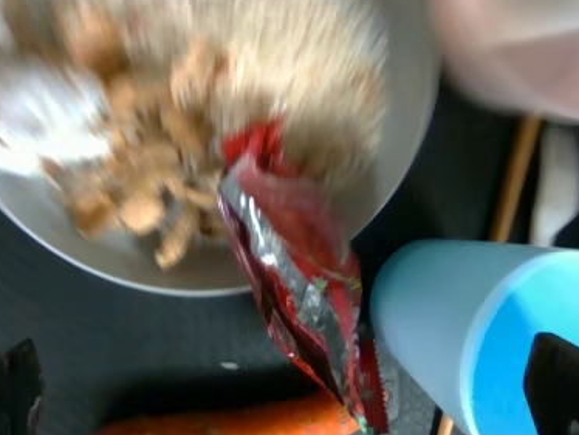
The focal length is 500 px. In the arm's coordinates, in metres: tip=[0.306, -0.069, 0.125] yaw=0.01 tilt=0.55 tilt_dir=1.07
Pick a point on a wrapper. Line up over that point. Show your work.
Wrapper: at (294, 262)
Going straight down, the gripper lands at: (205, 273)
Gap right in the picture ≈ 0.021 m
Gap up in the picture ≈ 0.011 m
Picture right, in the arm's axes = (cos(yaw), sin(yaw)) = (cos(0.01), sin(0.01)) = (1.000, 0.010)
Picture up, in the arm's axes = (-sin(yaw), cos(yaw)) = (-0.010, 1.000)
Move = gap right * picture right + gap up * picture up = 0.021 * (1.000, 0.010) + 0.011 * (-0.010, 1.000) = (0.021, 0.011) m
Goal = tip + move = (0.306, -0.069) + (0.021, 0.011) = (0.327, -0.058) m
Distance to move = sqrt(0.021^2 + 0.011^2) = 0.024 m
Lined up before moving (within 0.02 m)? 0.024 >= 0.02, so no
